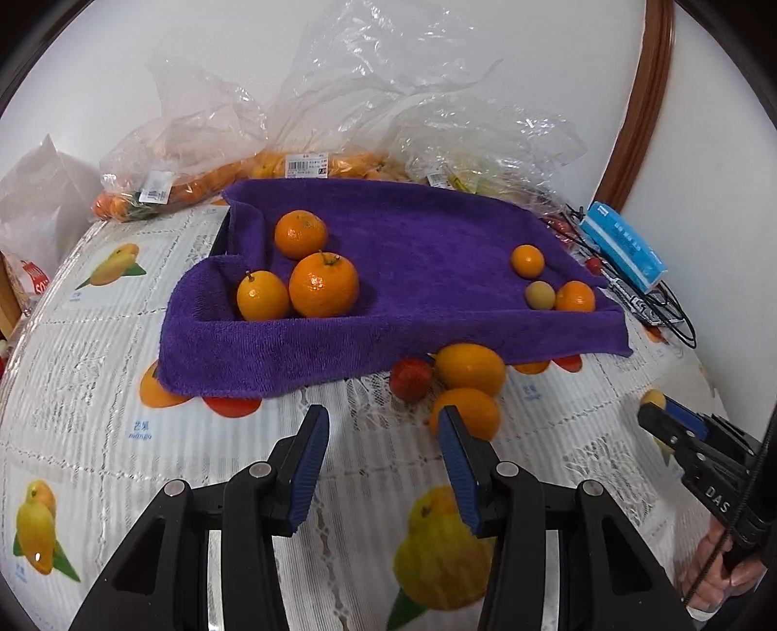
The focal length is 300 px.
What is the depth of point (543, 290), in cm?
22.6
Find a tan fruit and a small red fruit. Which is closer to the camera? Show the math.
Tan fruit: pixel (540, 295), depth ≈ 22.7 cm
Small red fruit: pixel (412, 381), depth ≈ 15.3 cm
Depths: 15.3 < 22.7
Closer: small red fruit
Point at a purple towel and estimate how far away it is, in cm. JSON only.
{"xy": [413, 271], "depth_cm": 24.1}
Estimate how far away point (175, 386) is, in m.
0.135
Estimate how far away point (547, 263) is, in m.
0.284
